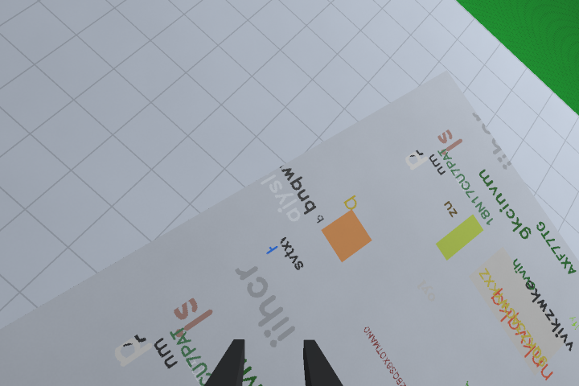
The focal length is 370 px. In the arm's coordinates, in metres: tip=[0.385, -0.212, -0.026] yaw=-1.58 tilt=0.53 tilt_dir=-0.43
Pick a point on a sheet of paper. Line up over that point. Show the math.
Sheet of paper: pixel (340, 268)
Going straight down, the gripper lands at: (258, 335)
Offset right in the picture ~ 0.043 m
Offset up in the picture ~ 0.031 m
Picture right, in the arm's axes = (cos(yaw), sin(yaw)) = (cos(-1.58), sin(-1.58)) = (-0.009, -1.000)
Picture up, in the arm's axes = (-sin(yaw), cos(yaw)) = (1.000, -0.009)
Move = offset right * picture right + offset up * picture up = 0.043 * (-0.009, -1.000) + 0.031 * (1.000, -0.009) = (0.031, -0.043) m
Goal = tip + move = (0.385, -0.212) + (0.031, -0.043) = (0.416, -0.255) m
Length of the move = sqrt(0.031**2 + (-0.043)**2) = 0.053 m
Lined up before moving (within 0.02 m)? 0.053 >= 0.02, so no
